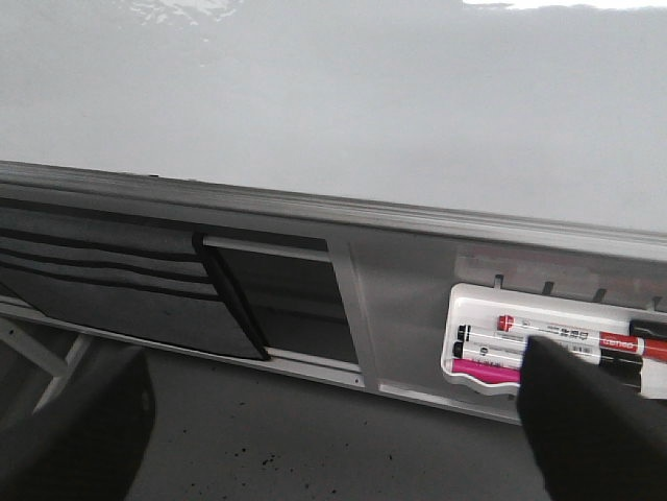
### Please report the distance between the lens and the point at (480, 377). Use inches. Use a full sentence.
The point at (480, 377) lies at roughly 17 in from the camera.

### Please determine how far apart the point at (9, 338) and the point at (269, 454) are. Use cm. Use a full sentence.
The segment joining the point at (9, 338) and the point at (269, 454) has a length of 57 cm.

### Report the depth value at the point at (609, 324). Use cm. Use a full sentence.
The distance from the camera to the point at (609, 324) is 43 cm.

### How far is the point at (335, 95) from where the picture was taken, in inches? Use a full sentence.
The camera sees the point at (335, 95) at a depth of 13 in.

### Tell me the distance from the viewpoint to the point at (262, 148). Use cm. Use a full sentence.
The distance between the lens and the point at (262, 148) is 36 cm.

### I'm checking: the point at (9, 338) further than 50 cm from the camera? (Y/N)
Y

